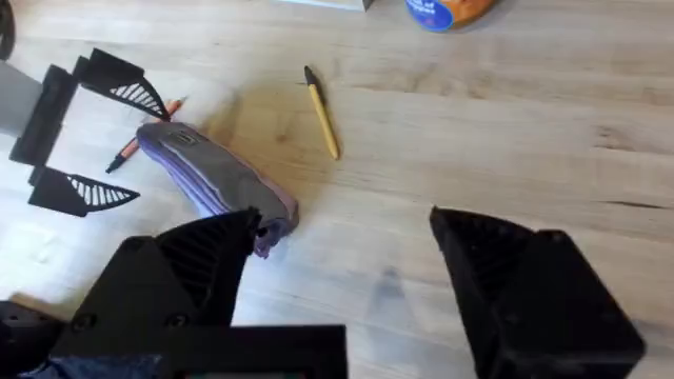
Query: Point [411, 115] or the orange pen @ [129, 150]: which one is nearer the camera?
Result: point [411, 115]
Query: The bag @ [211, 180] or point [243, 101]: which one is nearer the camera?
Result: the bag @ [211, 180]
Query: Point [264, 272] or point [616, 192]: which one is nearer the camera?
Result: point [616, 192]
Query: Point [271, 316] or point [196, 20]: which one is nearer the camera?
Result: point [271, 316]
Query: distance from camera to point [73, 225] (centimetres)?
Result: 56.0 cm
